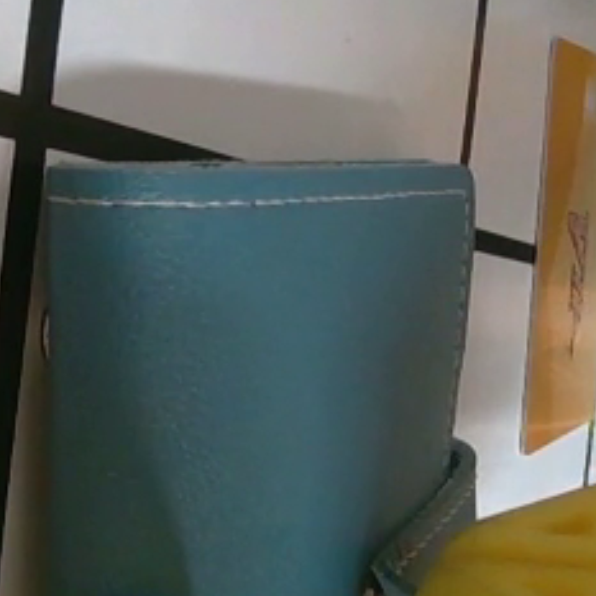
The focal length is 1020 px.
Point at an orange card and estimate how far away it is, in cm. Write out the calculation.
Position in the image: (584, 88)
Opposite edges: (557, 436), (591, 51)
Span in pixels = sqrt((591 - 557)^2 + (436 - 51)^2) = 386 px
Actual span ≈ 8.5 cm
Distance = focal length * actual span / span in pixels = 1020 * 8.5 / 386 = 22.5 cm
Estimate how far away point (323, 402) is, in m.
0.105
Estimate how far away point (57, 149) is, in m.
0.094
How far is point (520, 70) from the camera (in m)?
0.188
